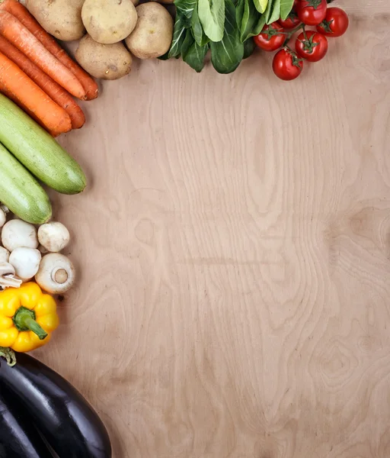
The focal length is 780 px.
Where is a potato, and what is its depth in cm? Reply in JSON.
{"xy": [103, 59], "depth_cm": 94.1}
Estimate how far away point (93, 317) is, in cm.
100.7
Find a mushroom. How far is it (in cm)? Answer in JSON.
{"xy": [55, 273], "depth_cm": 96.9}
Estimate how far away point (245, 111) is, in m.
1.00
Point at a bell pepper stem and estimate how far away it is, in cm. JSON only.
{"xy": [28, 322], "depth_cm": 93.1}
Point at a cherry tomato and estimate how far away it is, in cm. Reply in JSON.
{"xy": [334, 23], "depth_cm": 95.3}
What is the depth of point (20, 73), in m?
0.96
